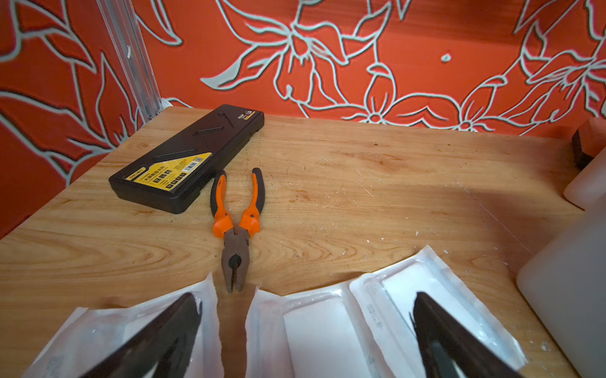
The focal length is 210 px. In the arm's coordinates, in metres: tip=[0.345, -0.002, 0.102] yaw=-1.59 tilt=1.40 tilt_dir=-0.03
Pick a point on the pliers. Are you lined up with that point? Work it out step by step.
Pliers: pixel (236, 229)
Going straight down, the gripper lands at: (297, 365)
Gap right in the image ~ -0.069 m
Gap up in the image ~ 0.110 m
Image right, in the arm's axes = (cos(yaw), sin(yaw)) = (cos(-1.59), sin(-1.59)) = (-0.019, -1.000)
Image up, in the arm's axes = (-sin(yaw), cos(yaw)) = (1.000, -0.019)
Move = gap right * image right + gap up * image up = -0.069 * (-0.019, -1.000) + 0.110 * (1.000, -0.019) = (0.111, 0.067) m
Goal = tip + move = (0.345, -0.002) + (0.111, 0.067) = (0.456, 0.065) m
Length of the move = sqrt(0.111**2 + 0.067**2) = 0.130 m
Lined up (within 0.02 m)? 0.130 >= 0.02, so no
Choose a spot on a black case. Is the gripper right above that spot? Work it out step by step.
Black case: pixel (187, 157)
Going straight down, the gripper lands at: (297, 365)
Gap right in the image ~ -0.155 m
Gap up in the image ~ 0.198 m
Image right, in the arm's axes = (cos(yaw), sin(yaw)) = (cos(-1.59), sin(-1.59)) = (-0.019, -1.000)
Image up, in the arm's axes = (-sin(yaw), cos(yaw)) = (1.000, -0.019)
Move = gap right * image right + gap up * image up = -0.155 * (-0.019, -1.000) + 0.198 * (1.000, -0.019) = (0.201, 0.151) m
Goal = tip + move = (0.345, -0.002) + (0.201, 0.151) = (0.546, 0.149) m
Length of the move = sqrt(0.201**2 + 0.151**2) = 0.251 m
Lined up (within 0.02 m)? 0.251 >= 0.02, so no
